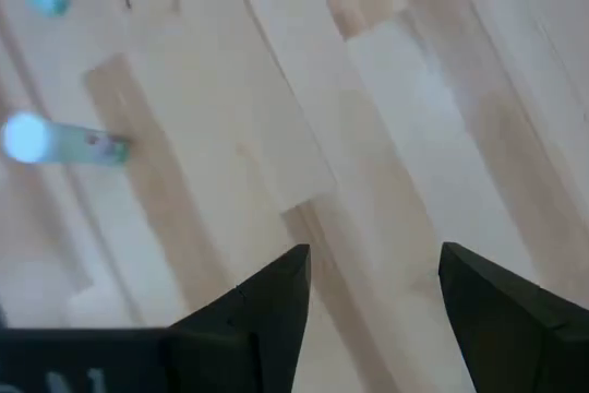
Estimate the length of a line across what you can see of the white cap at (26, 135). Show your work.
Physical size ≈ 2.6 cm
Endpoints: (26, 112), (26, 162)
Size in the image = 162 − 112 = 50 px
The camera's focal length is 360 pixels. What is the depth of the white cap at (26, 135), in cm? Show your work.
Depth = focal length × physical size ÷ size in the image = 360 × 2.6 ÷ 50 = 18.7 cm
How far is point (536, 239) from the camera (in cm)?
21.5
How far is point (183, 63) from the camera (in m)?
0.239
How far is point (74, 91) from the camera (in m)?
0.250
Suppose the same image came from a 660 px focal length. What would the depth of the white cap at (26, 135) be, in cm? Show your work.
Depth = focal length × physical size ÷ size in the image = 660 × 2.6 ÷ 50 = 34.3 cm
